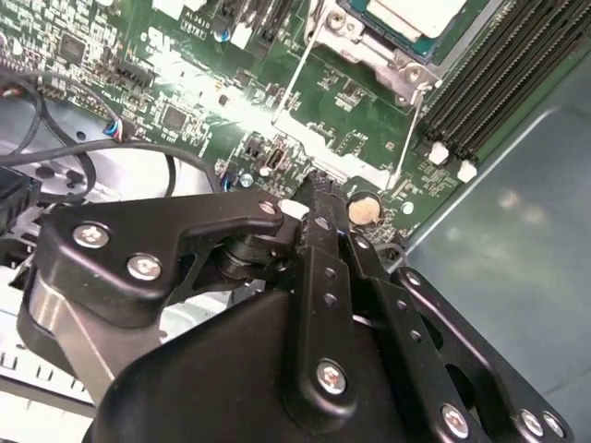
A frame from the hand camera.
Query: Between the cpu near (x=416, y=14) and the spot at pixel (x=377, y=275), what's closest to the camera?
Result: the spot at pixel (x=377, y=275)
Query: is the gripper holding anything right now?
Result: it doesn't look like it, the black jaws seem to be closed with nothing clearly held between them.
Query: Could you estimate how far the spot at pixel (x=484, y=74) is from the camera? Roughly is fine.
Result: approx. 182 millimetres
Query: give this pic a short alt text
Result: black robot gripper over a computer's insides
Query: Is it the case that the spot at pixel (x=271, y=306) lies farther from the camera than the spot at pixel (x=36, y=82)? (yes/no)
Result: no
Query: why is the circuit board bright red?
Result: it isn't red, the circuit board is green.
